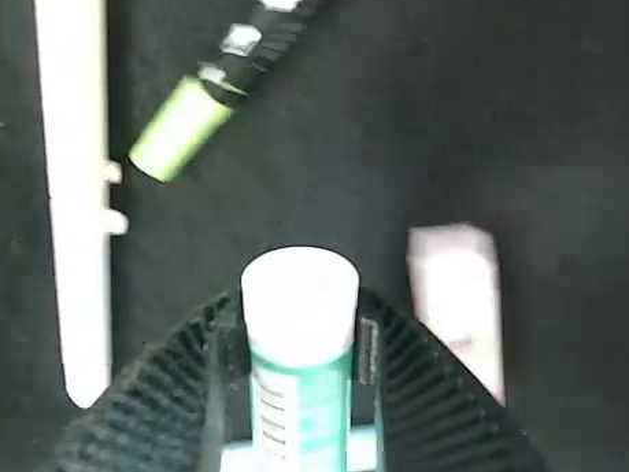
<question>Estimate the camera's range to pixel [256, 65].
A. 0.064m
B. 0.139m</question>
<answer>B. 0.139m</answer>
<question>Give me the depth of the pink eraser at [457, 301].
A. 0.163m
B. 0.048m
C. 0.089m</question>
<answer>A. 0.163m</answer>
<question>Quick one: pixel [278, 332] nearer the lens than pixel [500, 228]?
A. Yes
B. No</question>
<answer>A. Yes</answer>
